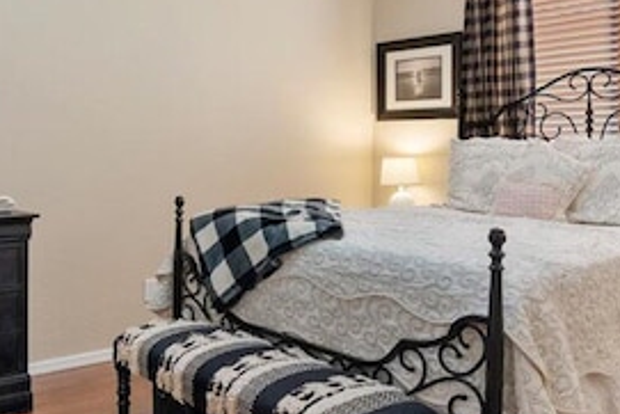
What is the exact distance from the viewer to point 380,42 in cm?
550

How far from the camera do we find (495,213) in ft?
12.8

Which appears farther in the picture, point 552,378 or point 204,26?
point 204,26

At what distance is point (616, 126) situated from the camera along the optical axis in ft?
14.7

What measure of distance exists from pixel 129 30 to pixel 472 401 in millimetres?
2765

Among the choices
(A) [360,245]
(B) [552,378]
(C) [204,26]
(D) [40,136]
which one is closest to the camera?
(B) [552,378]

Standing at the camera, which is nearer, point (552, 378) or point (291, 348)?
point (552, 378)

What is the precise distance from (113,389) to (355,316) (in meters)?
1.54

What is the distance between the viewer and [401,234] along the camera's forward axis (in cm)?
298

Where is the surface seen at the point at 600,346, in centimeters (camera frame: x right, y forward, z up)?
(87, 244, -43)

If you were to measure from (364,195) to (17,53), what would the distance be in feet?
9.90

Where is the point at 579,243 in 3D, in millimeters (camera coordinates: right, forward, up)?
(961, 2854, -124)

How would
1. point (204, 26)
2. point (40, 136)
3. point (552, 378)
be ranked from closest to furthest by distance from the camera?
point (552, 378), point (40, 136), point (204, 26)

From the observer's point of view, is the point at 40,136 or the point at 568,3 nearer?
the point at 40,136

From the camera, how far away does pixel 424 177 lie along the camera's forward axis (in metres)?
5.26

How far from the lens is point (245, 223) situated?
9.50 feet

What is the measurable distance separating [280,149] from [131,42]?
1.40 metres

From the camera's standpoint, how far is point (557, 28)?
4732 mm

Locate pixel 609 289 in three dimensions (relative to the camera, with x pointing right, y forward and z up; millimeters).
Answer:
(934, 2528, -256)

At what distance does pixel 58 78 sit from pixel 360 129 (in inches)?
102

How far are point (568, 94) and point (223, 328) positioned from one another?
9.40 feet

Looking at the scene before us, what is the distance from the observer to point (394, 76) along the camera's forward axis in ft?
17.8

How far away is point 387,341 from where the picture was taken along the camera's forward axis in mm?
2447
